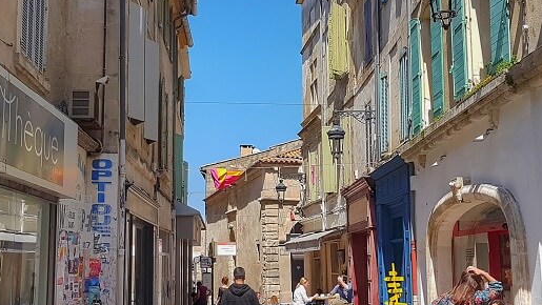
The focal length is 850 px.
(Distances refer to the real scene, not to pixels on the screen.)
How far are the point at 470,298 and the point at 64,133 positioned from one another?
5.29 metres

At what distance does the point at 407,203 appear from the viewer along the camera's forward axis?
1547cm

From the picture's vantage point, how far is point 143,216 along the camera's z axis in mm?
17076

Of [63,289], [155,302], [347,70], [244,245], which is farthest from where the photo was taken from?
[244,245]

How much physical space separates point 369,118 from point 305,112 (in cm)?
1165

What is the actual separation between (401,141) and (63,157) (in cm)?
784

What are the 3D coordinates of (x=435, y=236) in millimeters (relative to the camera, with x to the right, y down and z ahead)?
(2650, 1348, 13688)

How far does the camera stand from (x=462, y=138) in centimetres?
1204

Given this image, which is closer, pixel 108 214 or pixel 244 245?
pixel 108 214

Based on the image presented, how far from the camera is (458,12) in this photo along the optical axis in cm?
1129

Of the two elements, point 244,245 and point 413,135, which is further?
point 244,245

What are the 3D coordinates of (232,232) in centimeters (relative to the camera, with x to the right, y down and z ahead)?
(-195, 405, 4306)

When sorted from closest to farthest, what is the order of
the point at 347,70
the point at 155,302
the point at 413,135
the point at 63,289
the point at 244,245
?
the point at 63,289
the point at 413,135
the point at 155,302
the point at 347,70
the point at 244,245

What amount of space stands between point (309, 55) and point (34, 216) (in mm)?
22106

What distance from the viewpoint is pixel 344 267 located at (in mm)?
25233

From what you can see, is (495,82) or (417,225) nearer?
(495,82)

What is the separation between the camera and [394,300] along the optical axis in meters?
16.7

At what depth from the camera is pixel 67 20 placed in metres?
12.6

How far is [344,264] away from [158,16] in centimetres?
951

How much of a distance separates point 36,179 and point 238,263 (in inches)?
1280

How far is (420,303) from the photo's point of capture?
14.7 metres

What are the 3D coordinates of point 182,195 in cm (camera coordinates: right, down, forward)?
(-296, 142, 2866)

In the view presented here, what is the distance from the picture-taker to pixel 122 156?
13.0 m
